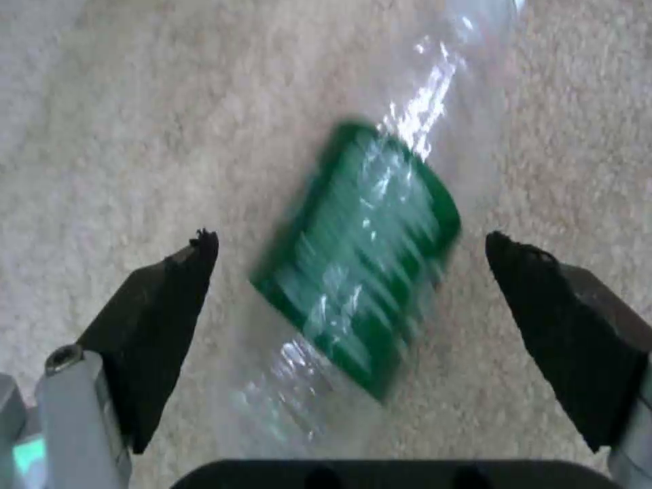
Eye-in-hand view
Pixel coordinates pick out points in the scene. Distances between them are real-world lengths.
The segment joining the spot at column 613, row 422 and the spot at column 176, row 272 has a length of 112 mm.
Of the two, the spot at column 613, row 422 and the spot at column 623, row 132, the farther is the spot at column 623, row 132.
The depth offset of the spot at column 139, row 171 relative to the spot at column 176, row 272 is 84 mm.
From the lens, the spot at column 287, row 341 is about 157 mm away.
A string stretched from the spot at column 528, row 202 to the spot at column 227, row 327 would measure 151 mm.
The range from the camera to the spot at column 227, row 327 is 161 mm.
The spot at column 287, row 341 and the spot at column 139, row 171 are 106 mm apart.
